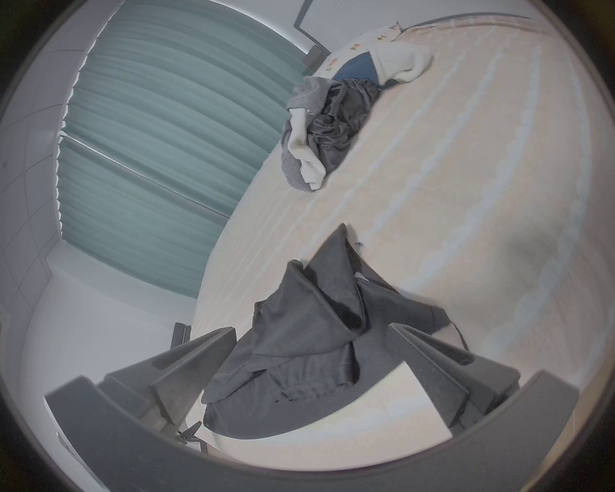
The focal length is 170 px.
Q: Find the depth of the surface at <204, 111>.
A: 101.0 centimetres
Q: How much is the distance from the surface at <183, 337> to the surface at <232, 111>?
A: 268.9 centimetres
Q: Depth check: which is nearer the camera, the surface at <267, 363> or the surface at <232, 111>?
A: the surface at <267, 363>
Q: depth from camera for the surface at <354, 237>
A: 19.9 centimetres
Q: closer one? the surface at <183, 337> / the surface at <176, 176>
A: the surface at <176, 176>
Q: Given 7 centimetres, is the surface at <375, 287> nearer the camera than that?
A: no
